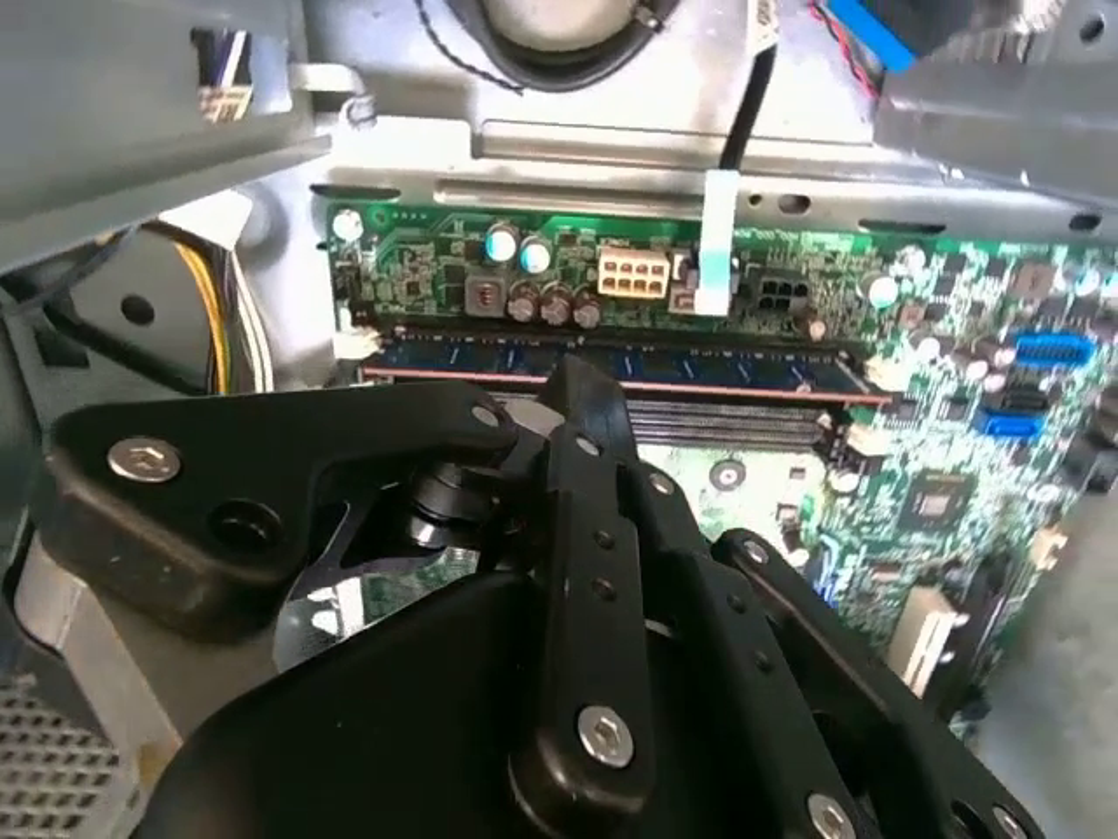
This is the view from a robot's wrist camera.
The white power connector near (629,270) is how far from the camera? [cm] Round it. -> 18cm.
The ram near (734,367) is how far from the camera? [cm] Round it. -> 18cm.
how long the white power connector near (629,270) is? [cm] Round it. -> 2cm.
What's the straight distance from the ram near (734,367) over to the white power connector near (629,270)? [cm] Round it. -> 4cm.
